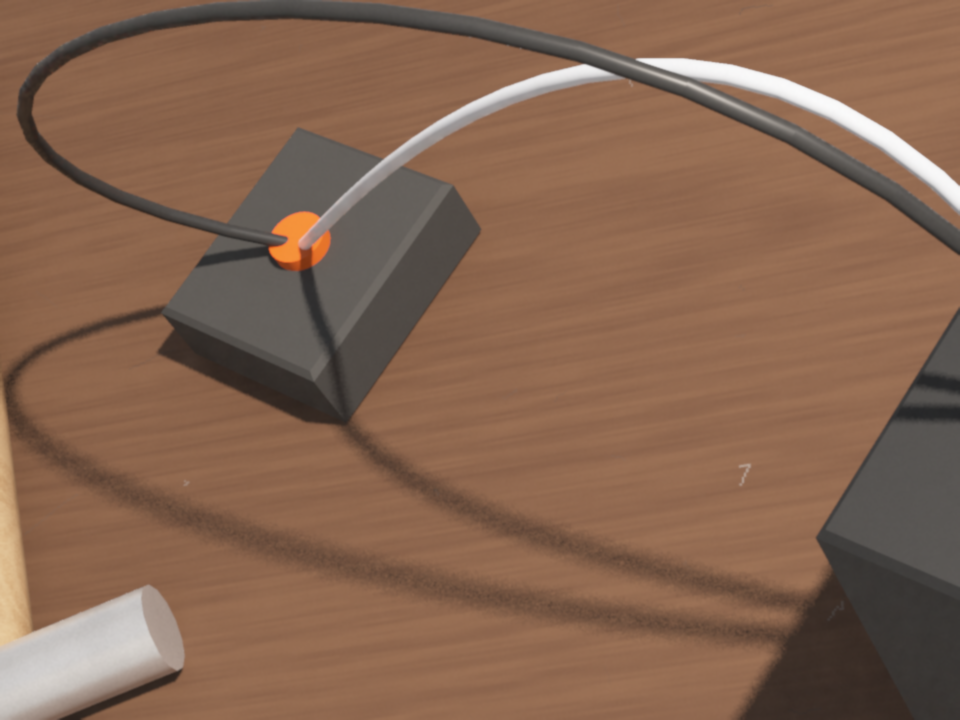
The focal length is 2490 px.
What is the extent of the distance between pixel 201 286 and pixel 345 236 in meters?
0.049

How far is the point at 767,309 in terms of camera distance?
730mm

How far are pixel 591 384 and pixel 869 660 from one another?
129 millimetres

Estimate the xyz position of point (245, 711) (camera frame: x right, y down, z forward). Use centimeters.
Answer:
(-6.8, 10.2, 72.2)

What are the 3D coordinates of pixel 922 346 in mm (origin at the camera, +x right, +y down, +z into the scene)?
(125, -4, 704)

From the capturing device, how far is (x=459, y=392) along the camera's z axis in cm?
75.5

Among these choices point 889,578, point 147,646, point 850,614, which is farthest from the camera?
point 147,646

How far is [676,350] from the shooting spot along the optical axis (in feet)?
2.408

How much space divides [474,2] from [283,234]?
0.123 m

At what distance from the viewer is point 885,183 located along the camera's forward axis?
1.573 feet

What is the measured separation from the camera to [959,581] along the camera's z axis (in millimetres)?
526

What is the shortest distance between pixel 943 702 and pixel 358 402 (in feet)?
0.770

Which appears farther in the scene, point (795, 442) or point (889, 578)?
point (795, 442)

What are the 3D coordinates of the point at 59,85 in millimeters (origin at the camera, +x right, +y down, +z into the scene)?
(-151, -98, 895)

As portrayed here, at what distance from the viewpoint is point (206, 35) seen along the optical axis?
881 mm

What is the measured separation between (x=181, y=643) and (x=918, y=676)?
24.6cm

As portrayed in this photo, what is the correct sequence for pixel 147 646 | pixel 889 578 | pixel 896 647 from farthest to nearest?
1. pixel 147 646
2. pixel 896 647
3. pixel 889 578

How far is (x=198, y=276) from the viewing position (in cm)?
78.1

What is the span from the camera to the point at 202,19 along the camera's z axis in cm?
53.3

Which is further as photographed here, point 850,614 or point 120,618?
point 120,618

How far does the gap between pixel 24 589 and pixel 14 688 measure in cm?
4.2

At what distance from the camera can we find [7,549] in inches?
30.01

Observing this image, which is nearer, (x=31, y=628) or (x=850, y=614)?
(x=850, y=614)
